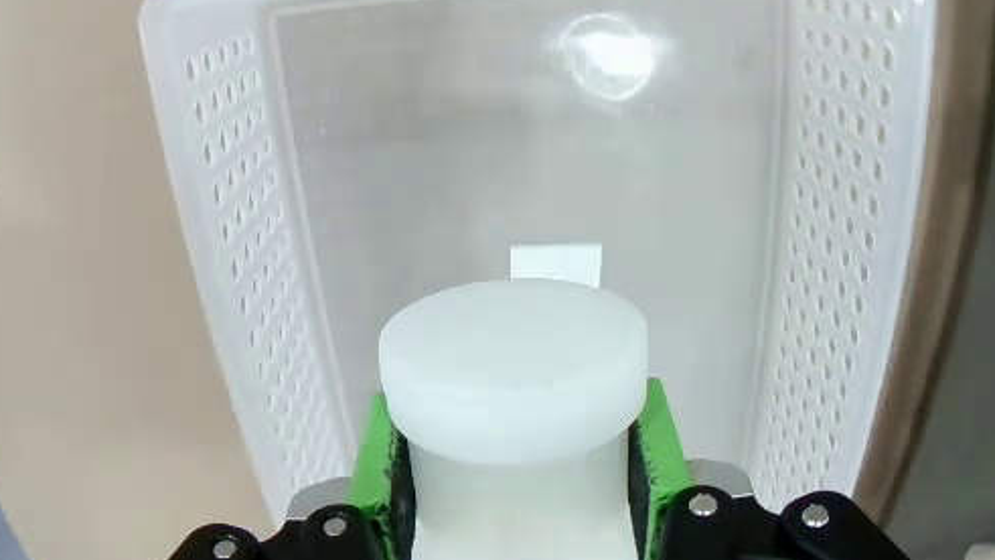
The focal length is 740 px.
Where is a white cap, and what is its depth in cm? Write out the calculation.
Position in the image: (513, 370)
Endpoints: (381, 372), (645, 372)
Size in the image = 645 − 381 = 264 px
Real size ≈ 4.7 cm
Distance from the camera = focal length × real size / size in the image = 740 × 4.7 / 264 = 13.2 cm
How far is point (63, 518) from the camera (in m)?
0.328
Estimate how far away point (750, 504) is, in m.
0.109
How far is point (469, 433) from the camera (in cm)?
12.0
